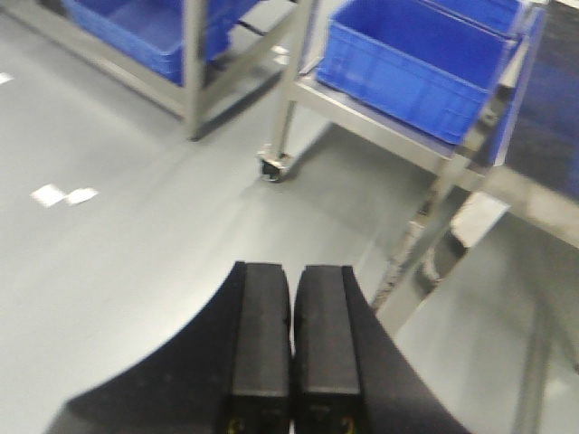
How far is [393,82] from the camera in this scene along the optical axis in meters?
1.081

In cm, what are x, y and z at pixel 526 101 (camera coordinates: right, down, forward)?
(34.4, -13.7, 63.3)

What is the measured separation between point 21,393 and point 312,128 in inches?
44.48

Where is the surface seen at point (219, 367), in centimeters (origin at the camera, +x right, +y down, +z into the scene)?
(-1.1, 3.0, 8.1)

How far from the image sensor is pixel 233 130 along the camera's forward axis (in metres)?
1.501

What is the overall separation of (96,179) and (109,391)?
51.09 inches

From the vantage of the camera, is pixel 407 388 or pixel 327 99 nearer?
pixel 407 388

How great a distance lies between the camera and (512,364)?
3.799 ft

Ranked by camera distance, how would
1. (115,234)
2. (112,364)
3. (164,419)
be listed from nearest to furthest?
(164,419), (112,364), (115,234)

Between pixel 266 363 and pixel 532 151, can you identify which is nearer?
pixel 266 363

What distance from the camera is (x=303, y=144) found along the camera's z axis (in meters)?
1.517

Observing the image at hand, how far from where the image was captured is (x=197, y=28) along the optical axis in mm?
896

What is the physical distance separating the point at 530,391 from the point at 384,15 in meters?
1.076

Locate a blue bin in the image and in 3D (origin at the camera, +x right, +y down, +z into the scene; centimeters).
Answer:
(407, 63), at (27.3, -29.3, 97.2)

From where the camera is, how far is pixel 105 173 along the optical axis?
129.9 centimetres

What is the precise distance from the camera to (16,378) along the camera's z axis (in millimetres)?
945

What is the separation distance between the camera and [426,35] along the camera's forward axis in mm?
1322

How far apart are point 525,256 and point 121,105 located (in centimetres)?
136.7
